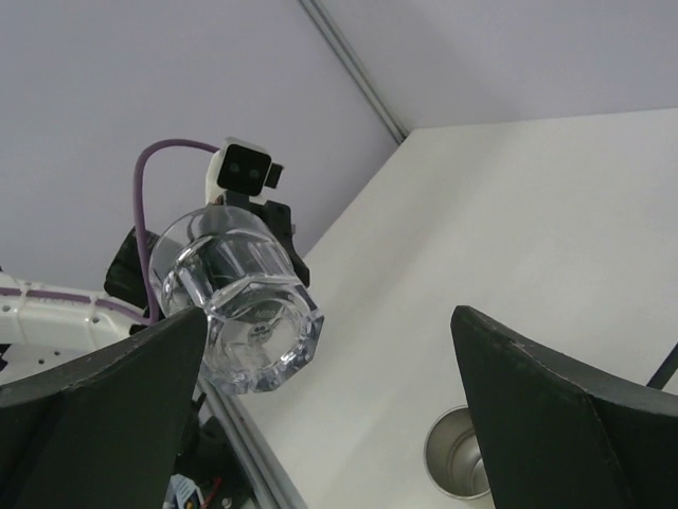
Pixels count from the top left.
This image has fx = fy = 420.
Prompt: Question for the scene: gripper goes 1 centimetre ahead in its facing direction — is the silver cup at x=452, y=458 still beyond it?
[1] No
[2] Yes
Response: [2] Yes

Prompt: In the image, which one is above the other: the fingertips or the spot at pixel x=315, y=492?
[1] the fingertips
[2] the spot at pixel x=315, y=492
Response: [1] the fingertips

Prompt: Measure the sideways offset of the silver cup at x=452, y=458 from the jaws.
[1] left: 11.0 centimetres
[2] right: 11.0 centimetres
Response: [2] right: 11.0 centimetres

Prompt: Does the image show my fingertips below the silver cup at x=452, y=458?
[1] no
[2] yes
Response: [1] no

